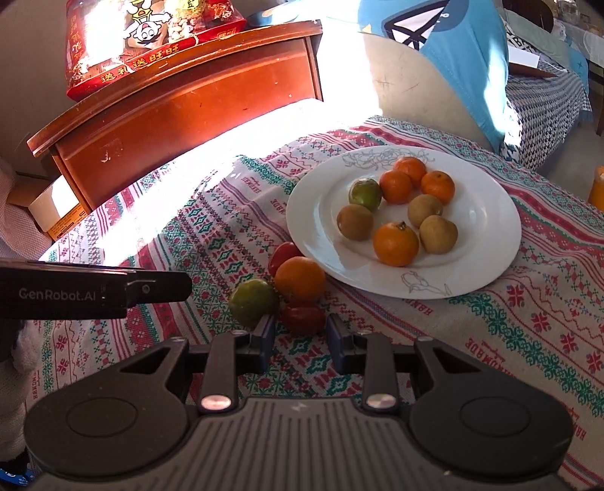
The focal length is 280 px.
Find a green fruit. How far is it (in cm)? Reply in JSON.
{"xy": [253, 301], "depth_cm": 17.0}
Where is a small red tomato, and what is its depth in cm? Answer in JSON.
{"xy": [304, 318], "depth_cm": 16.2}
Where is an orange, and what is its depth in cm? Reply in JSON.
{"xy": [299, 279], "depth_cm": 16.8}
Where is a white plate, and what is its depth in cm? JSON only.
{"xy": [486, 223], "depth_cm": 19.1}
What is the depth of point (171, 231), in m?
0.268
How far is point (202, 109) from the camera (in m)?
0.364
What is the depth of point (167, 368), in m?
0.067
